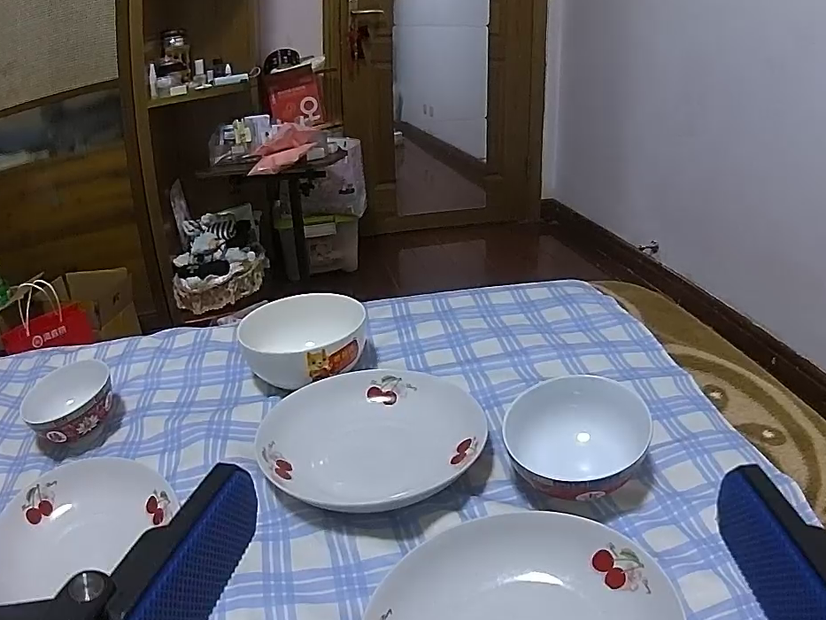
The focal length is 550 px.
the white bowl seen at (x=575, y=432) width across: 0.111 m
